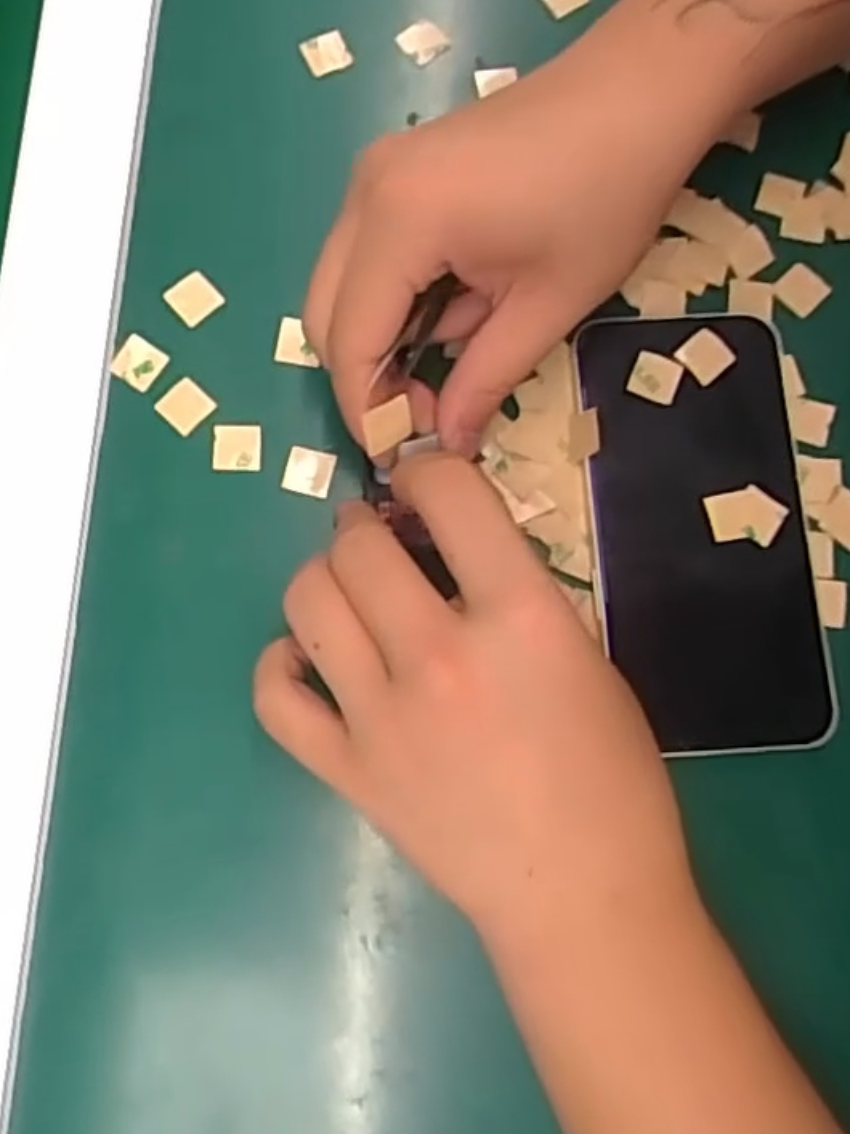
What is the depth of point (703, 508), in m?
0.31
